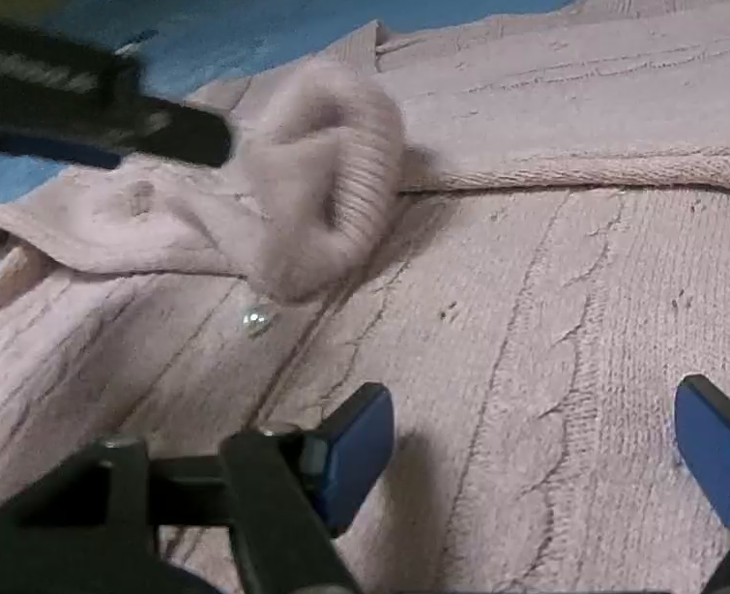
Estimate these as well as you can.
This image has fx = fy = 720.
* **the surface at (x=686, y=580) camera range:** 11.3 cm
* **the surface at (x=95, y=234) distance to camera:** 36.2 cm
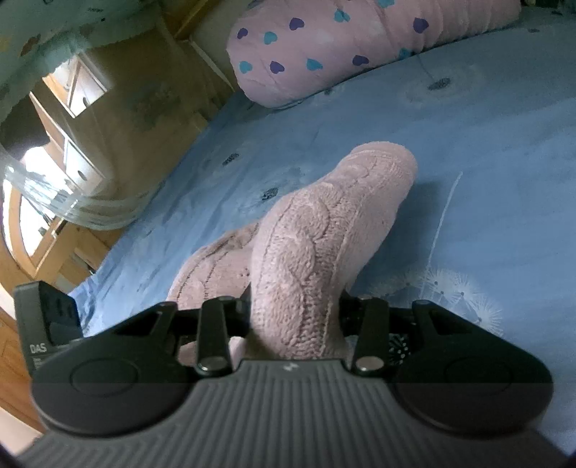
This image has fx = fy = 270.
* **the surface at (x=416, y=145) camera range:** 30.0 cm
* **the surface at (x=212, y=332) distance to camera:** 7.1 cm
